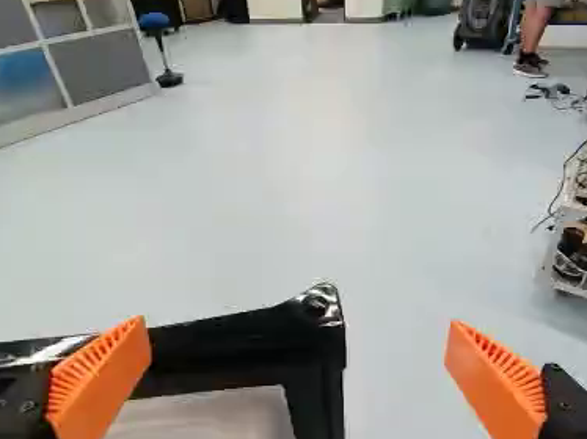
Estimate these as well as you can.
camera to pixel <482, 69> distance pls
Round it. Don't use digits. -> twelve feet
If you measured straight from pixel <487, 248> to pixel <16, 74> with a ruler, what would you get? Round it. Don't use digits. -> twelve feet
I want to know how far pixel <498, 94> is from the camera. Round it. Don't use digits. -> ten feet
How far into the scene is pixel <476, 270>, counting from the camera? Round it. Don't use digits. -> four feet
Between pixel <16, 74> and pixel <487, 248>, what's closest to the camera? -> pixel <487, 248>
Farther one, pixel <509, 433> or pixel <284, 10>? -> pixel <284, 10>
